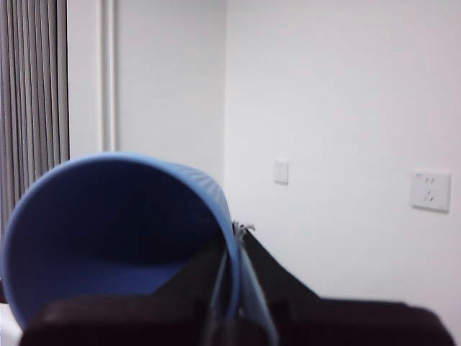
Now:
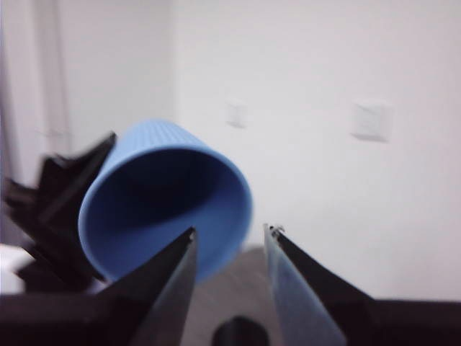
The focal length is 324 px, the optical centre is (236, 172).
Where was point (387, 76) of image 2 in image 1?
[445, 144]
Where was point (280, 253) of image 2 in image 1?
on the gripper
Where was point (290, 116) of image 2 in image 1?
[338, 178]
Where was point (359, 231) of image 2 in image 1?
hidden
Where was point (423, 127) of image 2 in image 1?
out of view
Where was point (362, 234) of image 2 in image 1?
hidden
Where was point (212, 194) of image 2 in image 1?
moved
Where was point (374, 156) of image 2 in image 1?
[431, 227]
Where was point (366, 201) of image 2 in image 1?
[423, 277]
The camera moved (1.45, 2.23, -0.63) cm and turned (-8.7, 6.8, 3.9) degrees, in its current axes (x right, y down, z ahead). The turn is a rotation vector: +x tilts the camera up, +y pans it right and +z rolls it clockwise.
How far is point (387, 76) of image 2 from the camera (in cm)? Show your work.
In image 1: (445, 144)
Lens distortion: small
Without the rotation = (445, 144) rotated by (8.7, -6.8, -3.9) degrees = (395, 84)
Disparity in x = 395 - 387 = 8 px, too small to triangulate
Depth ~ 75.1 cm
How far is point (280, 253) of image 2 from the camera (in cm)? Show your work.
In image 1: it moves with the camera, so can't triangulate
Depth ~ 10.8 cm
